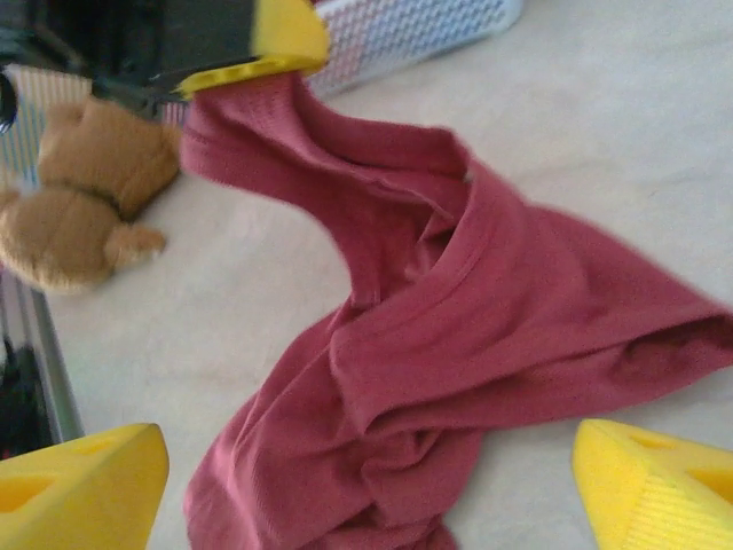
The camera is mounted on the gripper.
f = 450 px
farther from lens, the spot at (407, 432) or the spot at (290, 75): The spot at (407, 432).
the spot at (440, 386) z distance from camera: 230 mm.
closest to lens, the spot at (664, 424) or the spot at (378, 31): The spot at (664, 424).
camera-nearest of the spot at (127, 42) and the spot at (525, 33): The spot at (127, 42).
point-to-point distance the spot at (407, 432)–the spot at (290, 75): 181 mm.
